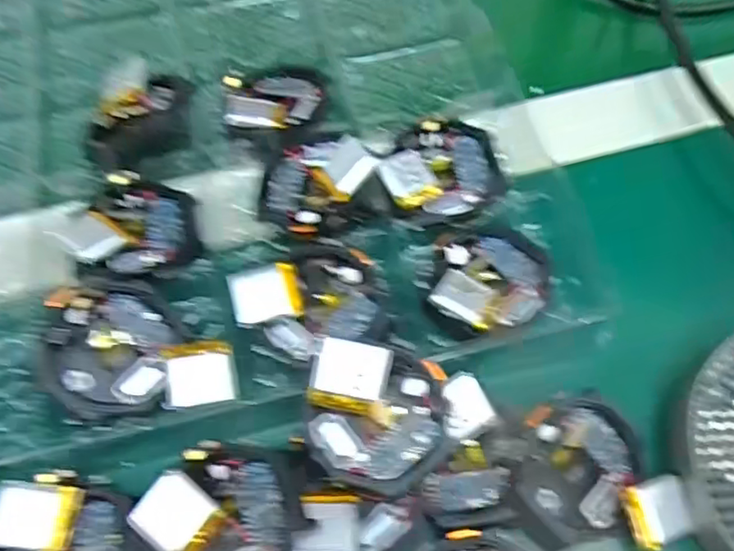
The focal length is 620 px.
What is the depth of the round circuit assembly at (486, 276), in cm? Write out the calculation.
Edge pixels: (423, 289), (549, 289)
Real size ~ 5.0 cm
Size in pixels = 549 - 423 = 126 px
Distance from the camera = focal length * real size / size in pixels = 620 * 5.0 / 126 = 24.6 cm
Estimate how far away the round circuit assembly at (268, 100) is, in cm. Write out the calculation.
Edge pixels: (223, 105), (328, 94)
Real size ~ 4.8 cm
Size in pixels = sqrt((328 - 223)**2 + (105 - 94)**2) = 106 px
Distance from the camera = focal length * real size / size in pixels = 620 * 4.8 / 106 = 28.1 cm
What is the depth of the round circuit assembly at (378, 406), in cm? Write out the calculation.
Edge pixels: (379, 344), (379, 495)
Real size ~ 5.0 cm
Size in pixels = 495 - 344 = 151 px
Distance from the camera = focal length * real size / size in pixels = 620 * 5.0 / 151 = 20.5 cm
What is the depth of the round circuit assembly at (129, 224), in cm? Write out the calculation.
Edge pixels: (53, 231), (198, 231)
Real size ~ 6.0 cm
Size in pixels = 198 - 53 = 145 px
Distance from the camera = focal length * real size / size in pixels = 620 * 6.0 / 145 = 25.7 cm
